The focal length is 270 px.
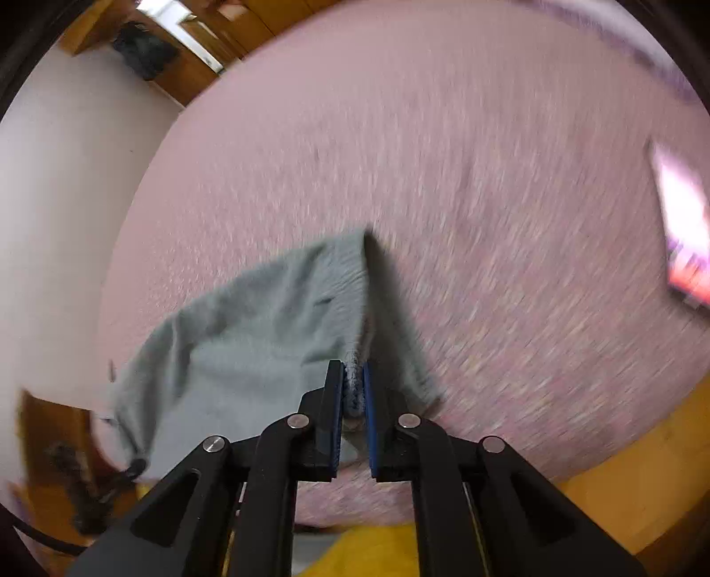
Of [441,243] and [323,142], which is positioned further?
[323,142]

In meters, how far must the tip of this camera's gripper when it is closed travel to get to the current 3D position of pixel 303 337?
0.05

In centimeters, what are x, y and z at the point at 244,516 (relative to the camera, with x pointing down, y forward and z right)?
(4.7, 4.3, -2.4)

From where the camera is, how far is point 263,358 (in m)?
0.18

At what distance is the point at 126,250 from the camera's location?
528 millimetres

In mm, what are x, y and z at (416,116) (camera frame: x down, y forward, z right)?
(-175, 212, 59)

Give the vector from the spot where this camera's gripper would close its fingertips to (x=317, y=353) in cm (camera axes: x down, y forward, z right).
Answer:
(-0.6, 3.3, -2.3)

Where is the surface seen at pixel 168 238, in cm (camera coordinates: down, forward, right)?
(-10.4, 36.5, -30.3)

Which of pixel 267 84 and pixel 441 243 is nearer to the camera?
pixel 441 243

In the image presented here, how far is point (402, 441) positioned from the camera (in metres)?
0.07

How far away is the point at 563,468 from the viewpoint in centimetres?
9.7

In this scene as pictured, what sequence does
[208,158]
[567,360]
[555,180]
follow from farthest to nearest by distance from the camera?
[208,158] > [555,180] > [567,360]

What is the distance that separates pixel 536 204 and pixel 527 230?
2.3cm

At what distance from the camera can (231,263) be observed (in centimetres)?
25.7

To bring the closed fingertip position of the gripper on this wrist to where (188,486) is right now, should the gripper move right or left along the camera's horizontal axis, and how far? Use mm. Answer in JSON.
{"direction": "left", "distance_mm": 47}

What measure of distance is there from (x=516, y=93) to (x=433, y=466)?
0.30 meters

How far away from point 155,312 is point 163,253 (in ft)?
0.35

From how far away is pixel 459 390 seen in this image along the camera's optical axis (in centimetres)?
13.9

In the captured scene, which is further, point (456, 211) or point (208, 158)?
point (208, 158)

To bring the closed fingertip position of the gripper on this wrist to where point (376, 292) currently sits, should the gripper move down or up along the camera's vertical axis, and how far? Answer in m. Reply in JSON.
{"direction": "up", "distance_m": 0.043}

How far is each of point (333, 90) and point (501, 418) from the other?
15.96 inches

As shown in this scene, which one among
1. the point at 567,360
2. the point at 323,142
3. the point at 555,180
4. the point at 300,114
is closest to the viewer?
the point at 567,360

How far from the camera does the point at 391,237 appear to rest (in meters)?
0.18

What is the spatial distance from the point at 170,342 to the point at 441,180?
29.3cm

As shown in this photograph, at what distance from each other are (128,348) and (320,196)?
41.2 cm

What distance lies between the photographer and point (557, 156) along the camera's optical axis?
0.472 feet

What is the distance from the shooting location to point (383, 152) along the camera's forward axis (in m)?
0.21
